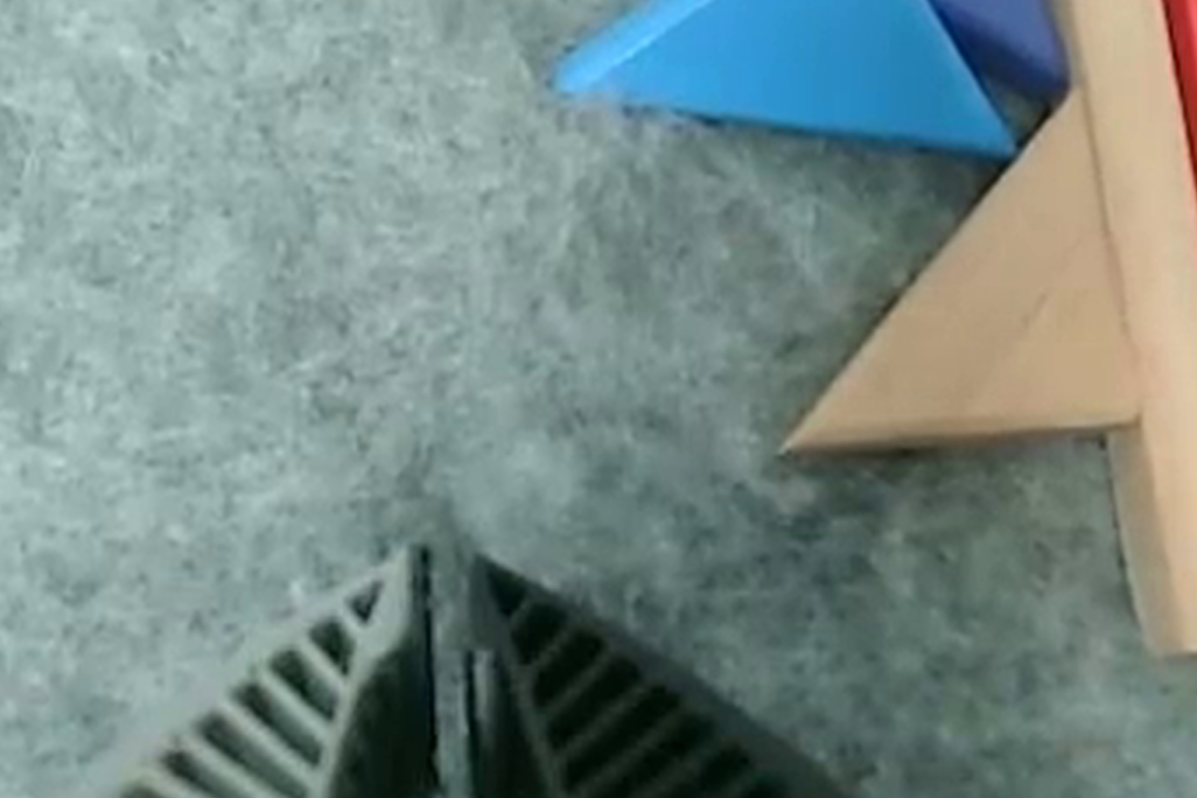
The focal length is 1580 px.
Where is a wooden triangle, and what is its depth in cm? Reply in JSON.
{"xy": [981, 313], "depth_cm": 15.3}
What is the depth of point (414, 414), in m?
0.148
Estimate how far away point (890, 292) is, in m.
0.157
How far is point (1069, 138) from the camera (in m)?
0.158
